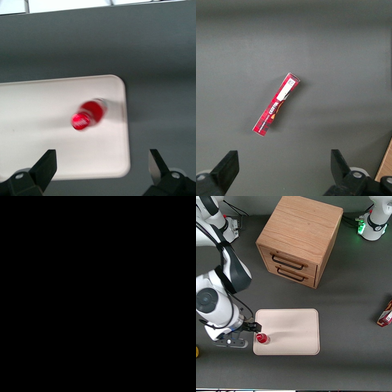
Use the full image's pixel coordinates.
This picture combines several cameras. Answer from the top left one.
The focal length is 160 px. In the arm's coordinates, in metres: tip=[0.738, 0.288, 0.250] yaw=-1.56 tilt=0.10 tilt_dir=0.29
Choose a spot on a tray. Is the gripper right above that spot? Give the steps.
Tray: at (27, 122)
Going straight down, the gripper lands at: (110, 115)
Error right in the image ≈ -0.223 m
Error up in the image ≈ -0.018 m
Image right, in the arm's axes = (cos(yaw), sin(yaw)) = (cos(-1.56), sin(-1.56)) = (0.011, -1.000)
Image up, in the arm's axes = (-sin(yaw), cos(yaw)) = (1.000, 0.011)
Move = error right × image right + error up × image up = -0.223 × (0.011, -1.000) + (-0.018) × (1.000, 0.011) = (-0.020, 0.223) m
Target = tip + move = (0.738, 0.288) + (-0.020, 0.223) = (0.718, 0.511) m
Distance to move = √((-0.020)² + 0.223²) = 0.224 m
Lined up (within 0.02 m)? 0.224 ≥ 0.02, so no
